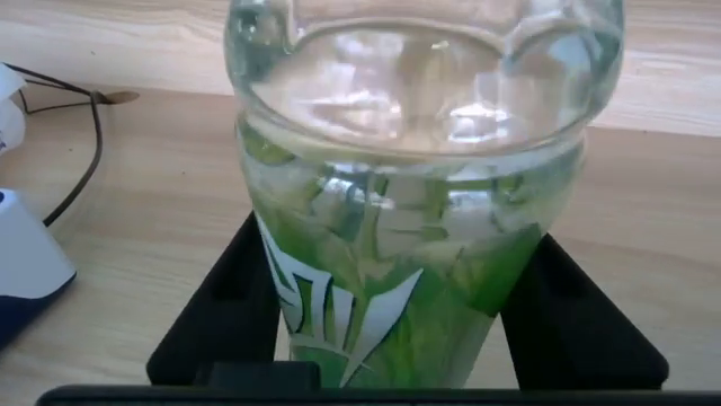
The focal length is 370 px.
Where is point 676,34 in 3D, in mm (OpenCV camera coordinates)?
(299, -160, 342)

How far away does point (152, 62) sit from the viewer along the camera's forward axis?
46.4 centimetres

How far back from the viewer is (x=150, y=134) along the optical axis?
1.223 ft

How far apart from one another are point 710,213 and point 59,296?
1.496 ft

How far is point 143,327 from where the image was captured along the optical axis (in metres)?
0.20

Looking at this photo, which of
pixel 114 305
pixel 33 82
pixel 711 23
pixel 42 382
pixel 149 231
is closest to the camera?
pixel 42 382

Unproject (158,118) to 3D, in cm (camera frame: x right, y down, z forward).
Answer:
(-22.0, -9.4, 40.4)

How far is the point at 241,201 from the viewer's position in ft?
0.94

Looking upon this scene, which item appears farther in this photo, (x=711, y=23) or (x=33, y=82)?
(x=33, y=82)

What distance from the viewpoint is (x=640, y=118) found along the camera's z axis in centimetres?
39.3

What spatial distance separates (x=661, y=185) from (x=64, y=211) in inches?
18.95

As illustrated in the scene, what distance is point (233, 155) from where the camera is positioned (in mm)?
340

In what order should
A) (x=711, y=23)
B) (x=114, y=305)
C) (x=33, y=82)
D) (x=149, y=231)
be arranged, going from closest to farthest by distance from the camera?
(x=114, y=305), (x=149, y=231), (x=711, y=23), (x=33, y=82)

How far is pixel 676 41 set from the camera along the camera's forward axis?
34.5cm

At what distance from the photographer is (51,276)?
0.21 m

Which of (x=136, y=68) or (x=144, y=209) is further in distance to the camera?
(x=136, y=68)

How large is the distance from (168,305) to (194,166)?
15.3 centimetres

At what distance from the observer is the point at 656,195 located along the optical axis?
0.976 feet

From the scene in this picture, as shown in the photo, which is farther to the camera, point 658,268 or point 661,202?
point 661,202

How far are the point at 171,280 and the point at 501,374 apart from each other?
7.54 inches

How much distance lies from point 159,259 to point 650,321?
29.5 cm

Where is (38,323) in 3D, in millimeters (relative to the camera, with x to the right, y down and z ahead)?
(-175, 65, 202)
